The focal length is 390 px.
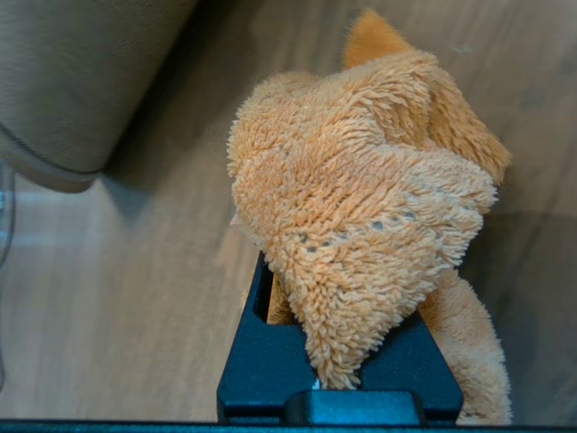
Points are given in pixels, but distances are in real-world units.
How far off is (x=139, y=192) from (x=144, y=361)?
163 millimetres

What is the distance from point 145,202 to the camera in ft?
1.23

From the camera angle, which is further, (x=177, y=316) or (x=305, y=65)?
(x=177, y=316)

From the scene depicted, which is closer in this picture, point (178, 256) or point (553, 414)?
point (553, 414)

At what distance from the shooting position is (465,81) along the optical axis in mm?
157

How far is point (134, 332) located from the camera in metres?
0.39

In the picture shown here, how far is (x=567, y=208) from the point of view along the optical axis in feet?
0.43

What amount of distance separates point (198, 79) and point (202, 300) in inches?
6.84

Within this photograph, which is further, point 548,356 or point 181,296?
point 181,296

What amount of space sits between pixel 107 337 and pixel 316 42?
1.283ft

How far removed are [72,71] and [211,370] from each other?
0.24 m

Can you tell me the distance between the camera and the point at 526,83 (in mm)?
140

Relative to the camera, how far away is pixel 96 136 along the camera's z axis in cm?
32.8

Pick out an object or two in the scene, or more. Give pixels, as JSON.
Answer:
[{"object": "cloth", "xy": [368, 198]}]

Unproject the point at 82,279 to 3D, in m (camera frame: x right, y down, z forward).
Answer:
(-0.270, 0.083, 0.503)

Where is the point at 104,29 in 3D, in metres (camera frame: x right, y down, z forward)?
(-0.120, -0.122, 0.251)

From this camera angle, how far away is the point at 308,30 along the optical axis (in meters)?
0.22

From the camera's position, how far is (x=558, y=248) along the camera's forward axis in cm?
13.3
